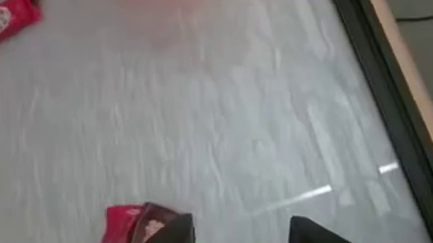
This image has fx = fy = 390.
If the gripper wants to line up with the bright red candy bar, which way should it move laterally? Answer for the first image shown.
Left
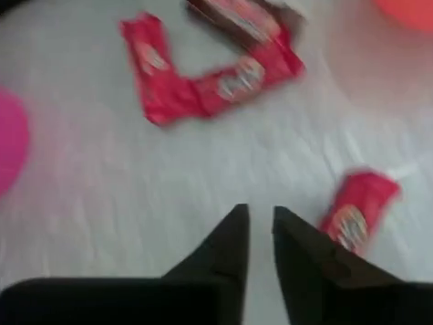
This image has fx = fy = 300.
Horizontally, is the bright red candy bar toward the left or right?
Right
